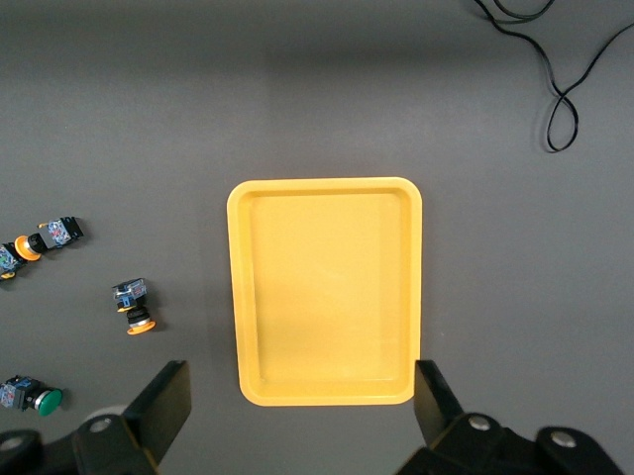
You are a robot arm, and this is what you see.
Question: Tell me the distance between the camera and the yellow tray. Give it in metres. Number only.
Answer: 0.564

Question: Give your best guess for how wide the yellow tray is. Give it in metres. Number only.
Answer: 0.268

